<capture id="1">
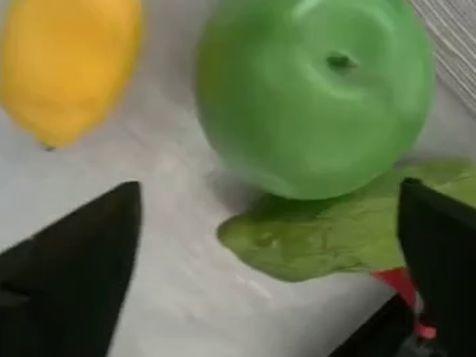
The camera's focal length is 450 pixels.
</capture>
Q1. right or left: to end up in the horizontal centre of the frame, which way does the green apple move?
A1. left

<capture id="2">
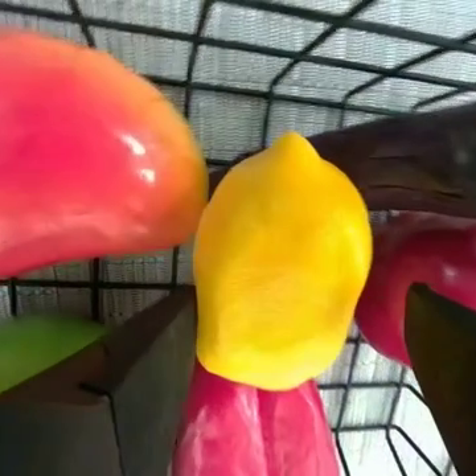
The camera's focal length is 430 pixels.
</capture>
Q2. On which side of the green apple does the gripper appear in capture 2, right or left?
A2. right

